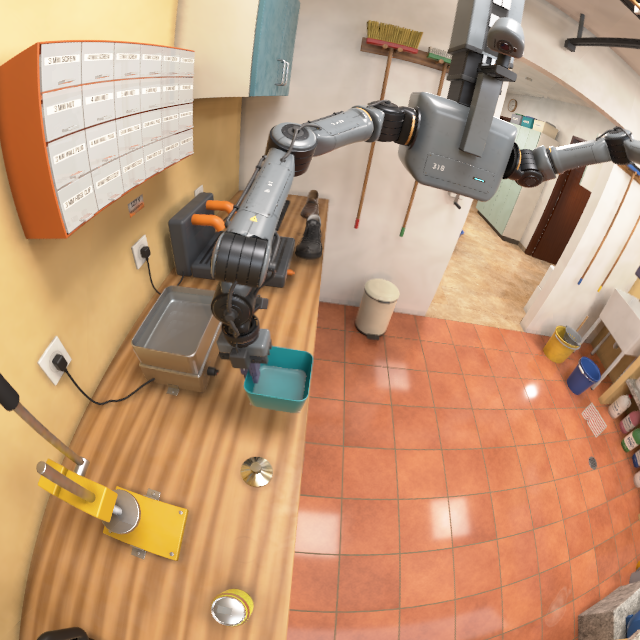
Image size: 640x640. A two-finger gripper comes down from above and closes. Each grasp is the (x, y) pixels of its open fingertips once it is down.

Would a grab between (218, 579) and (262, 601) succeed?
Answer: No

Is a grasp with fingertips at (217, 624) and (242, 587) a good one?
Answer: Yes

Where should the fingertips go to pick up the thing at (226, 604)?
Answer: [[212, 591], [252, 623]]

